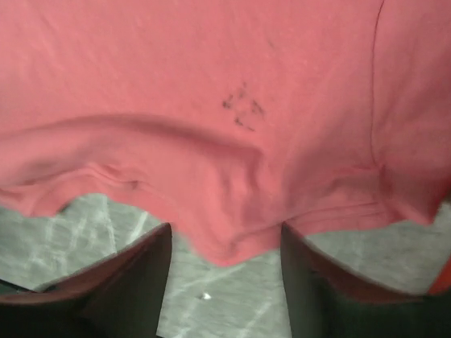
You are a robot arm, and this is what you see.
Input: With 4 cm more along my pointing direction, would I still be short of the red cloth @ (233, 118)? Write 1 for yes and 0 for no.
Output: 1
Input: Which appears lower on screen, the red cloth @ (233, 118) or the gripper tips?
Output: the gripper tips
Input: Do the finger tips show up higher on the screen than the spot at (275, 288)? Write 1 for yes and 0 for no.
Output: 1
